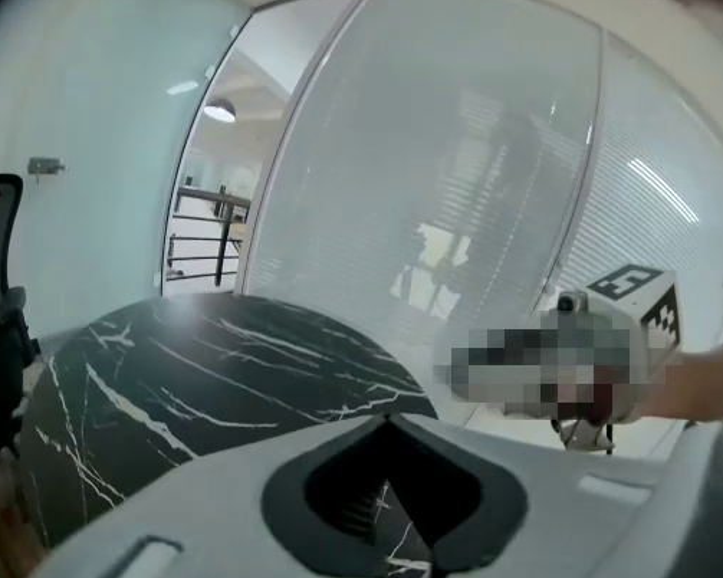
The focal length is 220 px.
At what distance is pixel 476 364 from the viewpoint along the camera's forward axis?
0.140 metres

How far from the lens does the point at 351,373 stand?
0.500 m

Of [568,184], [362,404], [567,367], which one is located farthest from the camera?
[568,184]

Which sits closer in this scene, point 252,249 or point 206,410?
point 206,410

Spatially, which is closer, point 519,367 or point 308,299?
point 519,367

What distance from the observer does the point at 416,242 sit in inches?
27.28

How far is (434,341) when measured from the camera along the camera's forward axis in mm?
702

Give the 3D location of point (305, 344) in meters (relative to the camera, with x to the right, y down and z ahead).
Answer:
(-0.150, 0.144, 0.555)

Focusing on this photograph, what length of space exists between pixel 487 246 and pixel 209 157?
4.388 m

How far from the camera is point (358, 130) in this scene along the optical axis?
0.714 m

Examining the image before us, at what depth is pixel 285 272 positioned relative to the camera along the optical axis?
2.883ft

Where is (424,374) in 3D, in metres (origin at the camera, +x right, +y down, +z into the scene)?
(0.227, 0.311, 0.723)

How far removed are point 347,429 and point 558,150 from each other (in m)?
0.935

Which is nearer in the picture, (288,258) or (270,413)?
(270,413)

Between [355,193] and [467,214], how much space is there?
38.7cm

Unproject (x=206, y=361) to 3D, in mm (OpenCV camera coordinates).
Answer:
(-309, 135, 370)

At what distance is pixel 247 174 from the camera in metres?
2.805

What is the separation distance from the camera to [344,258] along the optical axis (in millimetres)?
783

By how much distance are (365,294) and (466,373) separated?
2.094ft

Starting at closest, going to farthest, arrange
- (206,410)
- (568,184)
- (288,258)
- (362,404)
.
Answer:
1. (206,410)
2. (362,404)
3. (568,184)
4. (288,258)

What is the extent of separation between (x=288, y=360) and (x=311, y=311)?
0.303 meters

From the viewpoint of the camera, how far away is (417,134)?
0.649 metres

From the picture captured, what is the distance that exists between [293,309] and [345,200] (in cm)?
42.3
